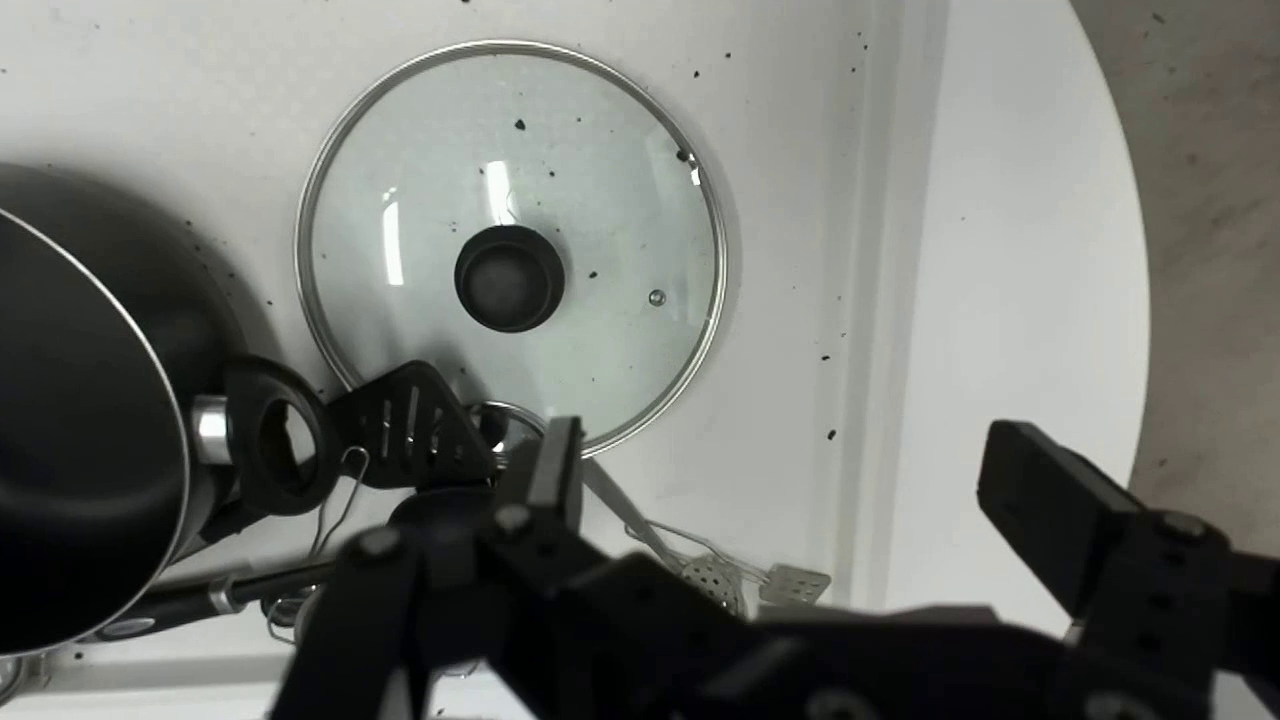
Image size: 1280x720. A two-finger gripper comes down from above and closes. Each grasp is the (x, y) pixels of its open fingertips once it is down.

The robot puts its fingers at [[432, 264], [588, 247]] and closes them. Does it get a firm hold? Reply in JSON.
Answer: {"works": true}

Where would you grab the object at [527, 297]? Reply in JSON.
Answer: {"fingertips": [[451, 231], [574, 313]]}

